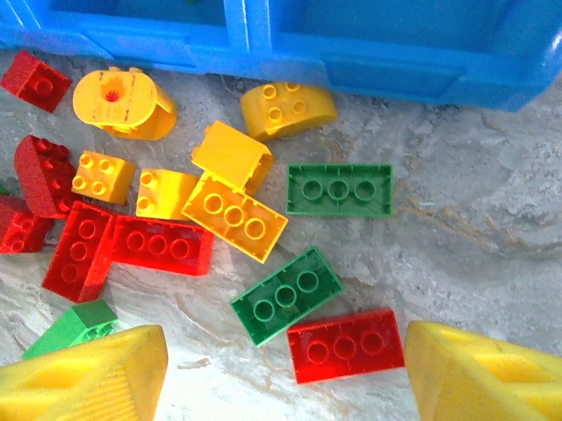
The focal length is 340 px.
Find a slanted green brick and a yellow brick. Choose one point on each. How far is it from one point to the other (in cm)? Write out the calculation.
Slanted green brick: at (86, 322), depth: about 21.9 cm
Yellow brick: at (104, 175), depth: about 23.8 cm
Gap in the image plane: about 9.7 cm
Depth gap = 23.8 - 21.9 = 1.9 cm
Distance = sqrt(gap in the image plane^2 + depth gap^2) = sqrt(9.7^2 + 1.9^2) = 9.9 cm
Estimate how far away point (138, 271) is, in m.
0.248
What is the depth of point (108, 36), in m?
0.210
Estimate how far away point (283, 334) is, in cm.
22.6
